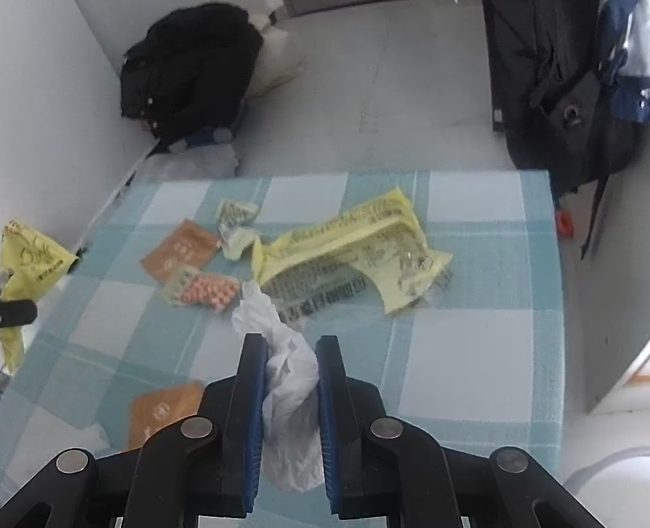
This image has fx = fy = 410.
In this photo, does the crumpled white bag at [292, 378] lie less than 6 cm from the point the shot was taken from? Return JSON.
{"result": false}
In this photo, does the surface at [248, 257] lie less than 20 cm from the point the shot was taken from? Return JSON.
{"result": false}
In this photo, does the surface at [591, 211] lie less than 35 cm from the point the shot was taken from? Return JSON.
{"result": false}
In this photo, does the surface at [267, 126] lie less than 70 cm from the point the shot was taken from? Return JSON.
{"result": false}
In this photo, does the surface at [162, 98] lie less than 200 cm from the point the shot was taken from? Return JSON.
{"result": true}
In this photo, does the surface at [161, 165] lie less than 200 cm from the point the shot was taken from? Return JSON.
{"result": true}
